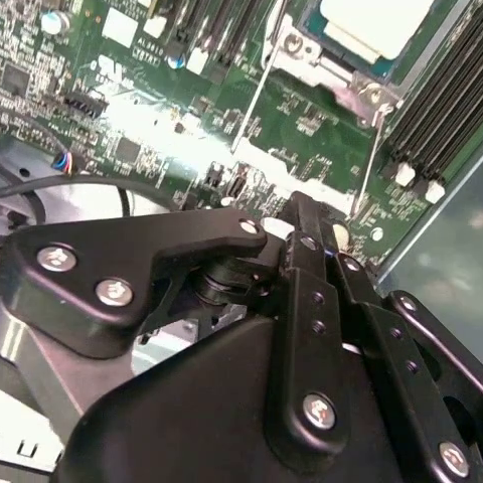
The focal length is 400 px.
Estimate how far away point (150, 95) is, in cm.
19.7
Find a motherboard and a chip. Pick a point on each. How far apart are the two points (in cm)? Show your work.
Motherboard: pixel (223, 103), depth ~ 20.0 cm
Chip: pixel (15, 81), depth ~ 19.0 cm
Gap across the image ~ 10.0 cm
Depth gap = 20.0 - 19.0 = 1.0 cm
Total distance = sqrt(gap across the image**2 + depth gap**2) = sqrt(10.0**2 + 1.0**2) = 10.0 cm
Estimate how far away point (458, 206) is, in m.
0.216
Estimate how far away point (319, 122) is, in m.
0.207
